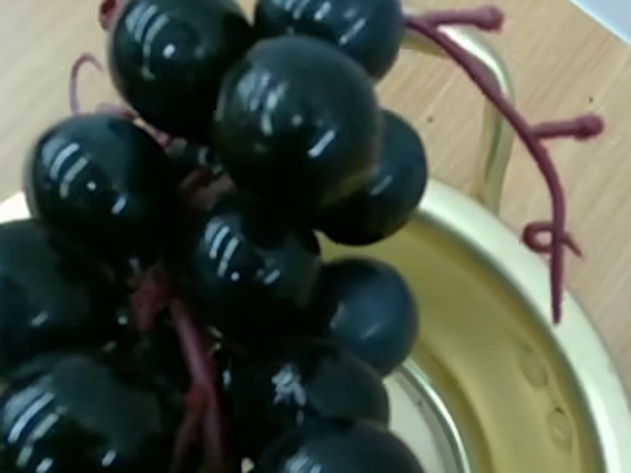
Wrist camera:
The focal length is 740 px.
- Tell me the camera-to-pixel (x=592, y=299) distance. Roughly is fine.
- ~230 mm
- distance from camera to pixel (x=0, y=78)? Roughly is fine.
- ~258 mm
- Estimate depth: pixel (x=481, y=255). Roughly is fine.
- ~157 mm
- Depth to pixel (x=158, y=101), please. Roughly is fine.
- ~101 mm
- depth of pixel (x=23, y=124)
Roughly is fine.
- ~252 mm
